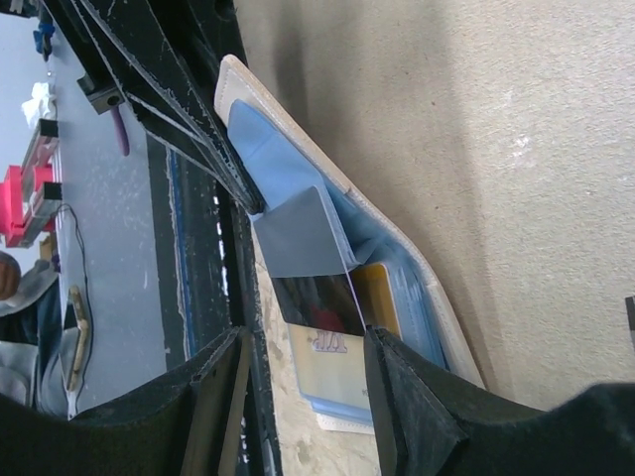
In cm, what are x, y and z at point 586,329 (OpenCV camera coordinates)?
(8.0, 2.7, 12.8)

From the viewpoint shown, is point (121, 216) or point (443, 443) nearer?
point (443, 443)

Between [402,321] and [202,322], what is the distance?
0.659ft

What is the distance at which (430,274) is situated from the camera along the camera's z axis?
0.15m

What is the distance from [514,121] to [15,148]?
2735 mm

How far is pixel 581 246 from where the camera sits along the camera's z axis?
0.13m

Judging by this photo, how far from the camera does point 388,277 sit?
0.501ft

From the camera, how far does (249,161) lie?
6.80 inches

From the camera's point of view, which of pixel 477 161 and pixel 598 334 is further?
pixel 477 161

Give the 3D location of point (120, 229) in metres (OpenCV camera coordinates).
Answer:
(-0.209, -0.009, 0.453)

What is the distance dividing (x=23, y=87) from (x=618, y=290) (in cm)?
289.3

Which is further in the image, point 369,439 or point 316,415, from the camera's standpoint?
point 316,415

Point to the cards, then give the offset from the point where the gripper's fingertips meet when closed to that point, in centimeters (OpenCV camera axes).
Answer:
(332,364), offset (1.0, 2.6, 3.5)

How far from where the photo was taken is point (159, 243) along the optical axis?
1.215 ft

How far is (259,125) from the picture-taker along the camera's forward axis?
0.15 meters

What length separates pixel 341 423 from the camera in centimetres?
20.6

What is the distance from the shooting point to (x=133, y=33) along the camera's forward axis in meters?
0.15

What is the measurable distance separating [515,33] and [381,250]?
3.33 inches
